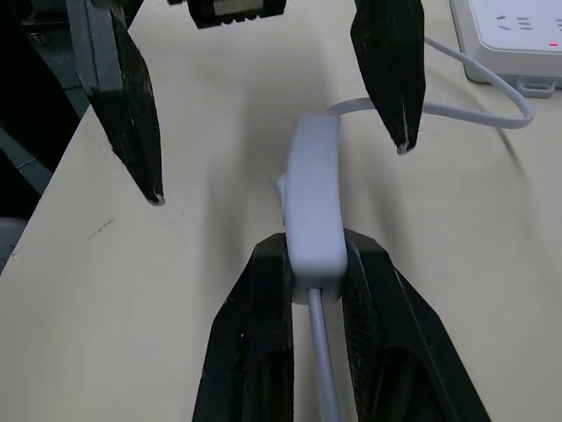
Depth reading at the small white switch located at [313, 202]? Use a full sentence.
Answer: Looking through the camera, the small white switch located at [313, 202] is about 8 centimeters away.
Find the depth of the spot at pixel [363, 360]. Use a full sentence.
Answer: From the lens, the spot at pixel [363, 360] is about 7 centimeters away.
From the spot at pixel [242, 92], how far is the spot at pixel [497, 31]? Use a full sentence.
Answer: A straight line from the spot at pixel [242, 92] to the spot at pixel [497, 31] would be 18 centimeters long.
